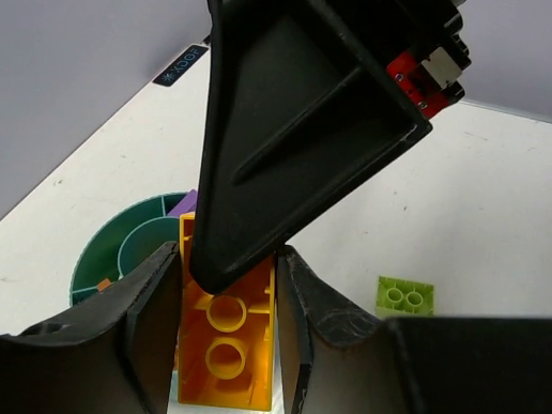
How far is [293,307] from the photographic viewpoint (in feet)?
0.341

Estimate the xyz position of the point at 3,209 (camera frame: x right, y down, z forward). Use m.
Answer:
(-0.314, 0.002, 0.459)

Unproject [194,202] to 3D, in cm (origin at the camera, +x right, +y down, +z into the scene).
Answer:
(-6.5, -0.3, 32.9)

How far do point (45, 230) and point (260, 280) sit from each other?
392 millimetres

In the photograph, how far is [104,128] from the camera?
1.798 ft

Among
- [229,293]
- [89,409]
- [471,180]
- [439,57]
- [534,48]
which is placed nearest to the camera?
[89,409]

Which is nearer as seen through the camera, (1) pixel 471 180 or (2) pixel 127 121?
(1) pixel 471 180

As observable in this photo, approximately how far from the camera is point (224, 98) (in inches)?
4.66

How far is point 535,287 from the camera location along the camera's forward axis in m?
0.386

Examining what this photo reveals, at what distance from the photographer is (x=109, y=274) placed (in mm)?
340

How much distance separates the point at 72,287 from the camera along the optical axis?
293 mm

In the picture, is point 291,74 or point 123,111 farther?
point 123,111

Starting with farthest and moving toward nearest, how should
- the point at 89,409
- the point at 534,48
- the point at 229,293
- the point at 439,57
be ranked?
the point at 534,48, the point at 229,293, the point at 439,57, the point at 89,409

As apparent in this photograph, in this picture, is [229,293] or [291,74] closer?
[291,74]

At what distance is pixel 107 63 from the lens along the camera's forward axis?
53.0 cm

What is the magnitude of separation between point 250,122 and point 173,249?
49 mm

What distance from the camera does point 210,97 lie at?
11.8cm

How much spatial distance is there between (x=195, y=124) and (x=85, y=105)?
0.142m

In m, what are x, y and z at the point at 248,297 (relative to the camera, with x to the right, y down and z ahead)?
(-0.009, 0.031, 0.143)

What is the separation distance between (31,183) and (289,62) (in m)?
0.471

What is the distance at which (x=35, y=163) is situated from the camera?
479mm

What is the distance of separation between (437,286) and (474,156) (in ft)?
0.582

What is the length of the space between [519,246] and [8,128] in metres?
0.535
